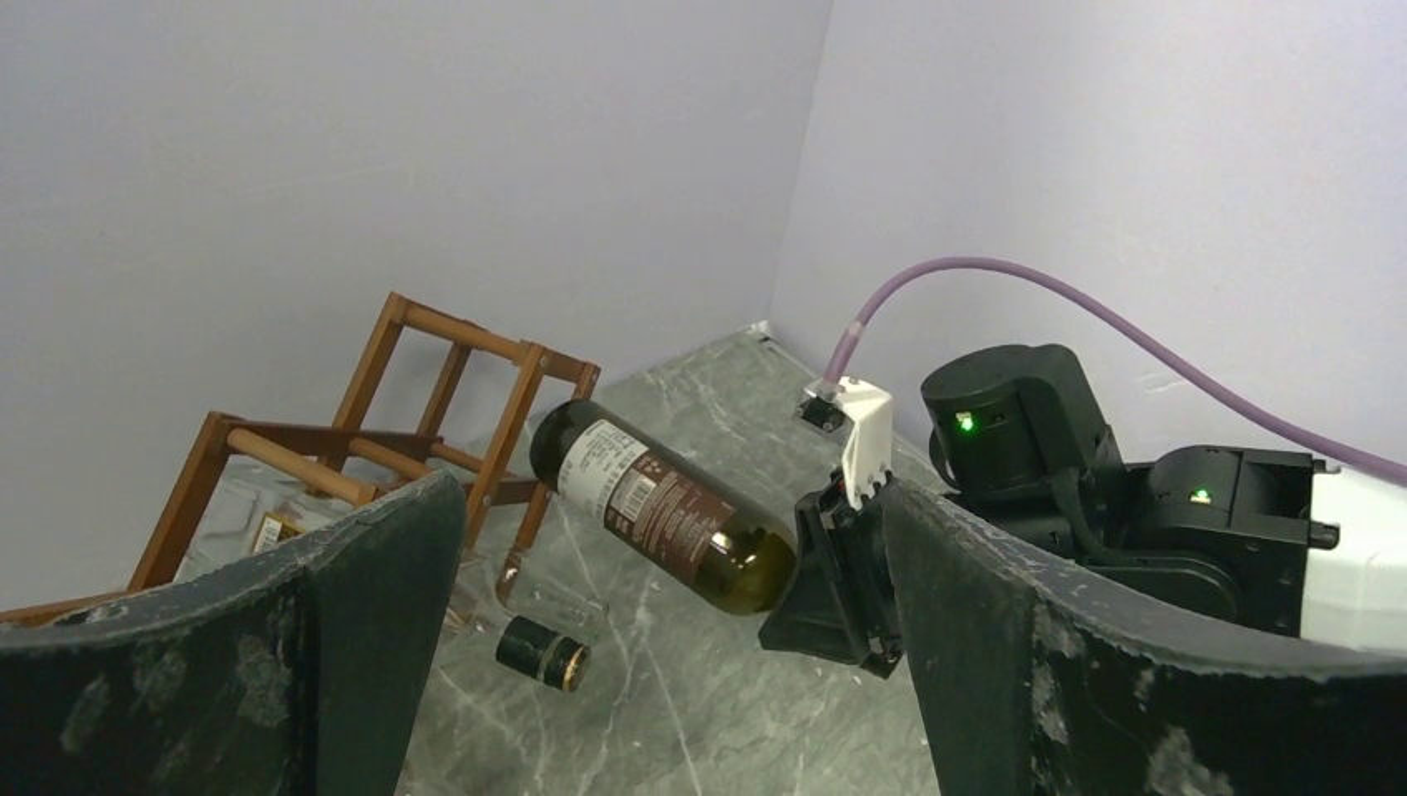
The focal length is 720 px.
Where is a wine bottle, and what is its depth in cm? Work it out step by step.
Pixel: (701, 529)
Edge pixels: (634, 547), (692, 465)
Apparent size = √((692 − 634)² + (547 − 465)²) = 100 px
Physical size ≈ 6.8 cm
Depth = focal length × physical size ÷ apparent size = 720 × 6.8 ÷ 100 = 49.0 cm
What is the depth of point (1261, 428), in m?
0.578
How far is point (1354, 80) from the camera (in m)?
0.469
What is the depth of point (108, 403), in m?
0.511
